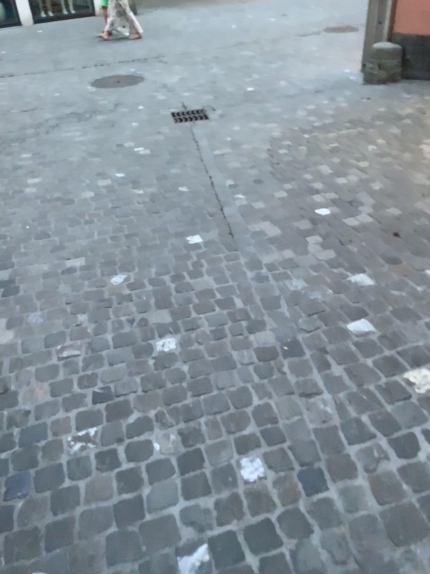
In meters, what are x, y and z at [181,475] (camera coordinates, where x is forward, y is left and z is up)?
(1.49, 0.10, -0.61)

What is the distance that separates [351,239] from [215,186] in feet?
4.04

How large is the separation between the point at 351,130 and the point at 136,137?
2.06 m

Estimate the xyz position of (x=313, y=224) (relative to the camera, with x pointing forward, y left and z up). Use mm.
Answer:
(2861, -603, 342)

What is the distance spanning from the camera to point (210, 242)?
277cm

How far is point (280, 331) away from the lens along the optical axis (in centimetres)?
206

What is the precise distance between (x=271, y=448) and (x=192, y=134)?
3.66 metres

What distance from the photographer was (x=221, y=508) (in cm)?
138

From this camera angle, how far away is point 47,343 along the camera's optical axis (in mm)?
2068

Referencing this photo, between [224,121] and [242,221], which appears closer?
[242,221]

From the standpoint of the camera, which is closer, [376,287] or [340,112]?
[376,287]

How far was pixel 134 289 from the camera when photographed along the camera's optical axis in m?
2.39

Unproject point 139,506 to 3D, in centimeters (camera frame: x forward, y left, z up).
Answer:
(140, 22, -67)

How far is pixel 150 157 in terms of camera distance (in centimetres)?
414

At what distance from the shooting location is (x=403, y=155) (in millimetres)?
3689

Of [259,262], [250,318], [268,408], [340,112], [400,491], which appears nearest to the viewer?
[400,491]

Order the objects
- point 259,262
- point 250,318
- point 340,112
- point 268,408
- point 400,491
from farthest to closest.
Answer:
point 340,112 → point 259,262 → point 250,318 → point 268,408 → point 400,491

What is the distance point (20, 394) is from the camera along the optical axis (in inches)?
71.6

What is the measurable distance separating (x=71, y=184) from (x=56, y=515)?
282cm

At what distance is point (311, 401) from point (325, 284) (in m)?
0.76

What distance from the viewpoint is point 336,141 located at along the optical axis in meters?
4.11

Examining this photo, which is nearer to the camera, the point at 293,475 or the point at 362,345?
the point at 293,475

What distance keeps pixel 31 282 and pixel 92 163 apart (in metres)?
1.88
